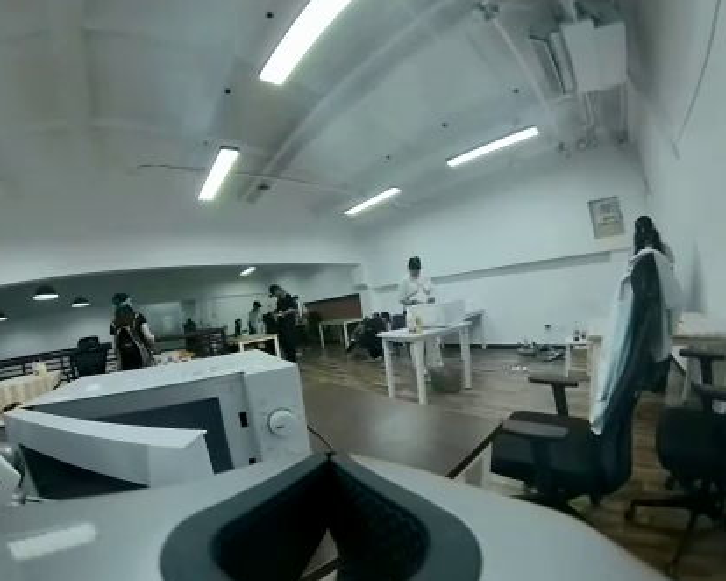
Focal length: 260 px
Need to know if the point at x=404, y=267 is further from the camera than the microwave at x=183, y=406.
yes

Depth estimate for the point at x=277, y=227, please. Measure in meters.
Seen from the camera, the point at x=277, y=227 lies at a depth of 5.333 meters.

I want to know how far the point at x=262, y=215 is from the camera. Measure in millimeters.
The estimated depth of the point at x=262, y=215 from the camera is 5108 millimeters.

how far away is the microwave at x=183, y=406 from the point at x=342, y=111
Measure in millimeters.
The distance separating the point at x=342, y=111 and the microwave at x=183, y=406 is roughly 3432 millimeters.

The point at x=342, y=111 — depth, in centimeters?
Seen from the camera, the point at x=342, y=111 lies at a depth of 288.2 centimeters.

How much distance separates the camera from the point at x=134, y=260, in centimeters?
Measured from the camera, the point at x=134, y=260 is 342.0 centimeters away.

